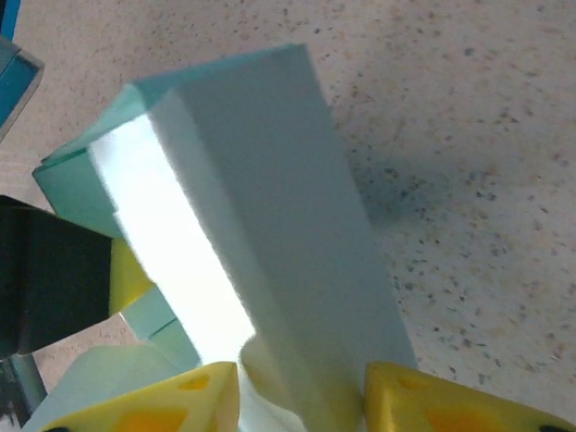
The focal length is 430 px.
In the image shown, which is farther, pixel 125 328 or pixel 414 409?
pixel 125 328

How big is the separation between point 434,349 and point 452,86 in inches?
3.89

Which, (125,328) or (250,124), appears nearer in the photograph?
(250,124)

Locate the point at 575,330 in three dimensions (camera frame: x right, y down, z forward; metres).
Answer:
(0.089, 0.036, 0.129)

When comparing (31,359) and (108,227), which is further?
(31,359)

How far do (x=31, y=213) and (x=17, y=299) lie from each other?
3.4 cm

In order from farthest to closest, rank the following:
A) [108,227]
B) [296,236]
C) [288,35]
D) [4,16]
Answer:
[4,16]
[288,35]
[108,227]
[296,236]

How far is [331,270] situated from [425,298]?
0.250 feet

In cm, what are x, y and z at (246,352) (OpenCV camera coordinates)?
(-0.9, 3.0, 9.4)

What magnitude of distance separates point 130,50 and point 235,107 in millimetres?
274

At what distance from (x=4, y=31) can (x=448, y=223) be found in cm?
62.1

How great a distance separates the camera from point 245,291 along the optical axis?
84 millimetres

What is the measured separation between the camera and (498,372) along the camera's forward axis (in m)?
0.143

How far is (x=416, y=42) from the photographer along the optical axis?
0.168 metres

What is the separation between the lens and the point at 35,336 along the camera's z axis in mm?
172

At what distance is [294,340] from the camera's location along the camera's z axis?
0.291ft

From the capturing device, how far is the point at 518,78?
5.62 inches

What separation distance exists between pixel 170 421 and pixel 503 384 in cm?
11.9

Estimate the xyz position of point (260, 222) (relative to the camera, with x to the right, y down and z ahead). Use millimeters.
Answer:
(-5, 1, 85)

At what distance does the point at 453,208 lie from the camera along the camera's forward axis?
0.511ft

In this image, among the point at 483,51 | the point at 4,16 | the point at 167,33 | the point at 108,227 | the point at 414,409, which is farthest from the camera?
the point at 4,16

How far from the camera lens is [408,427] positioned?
2.48 inches

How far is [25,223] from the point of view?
0.169m
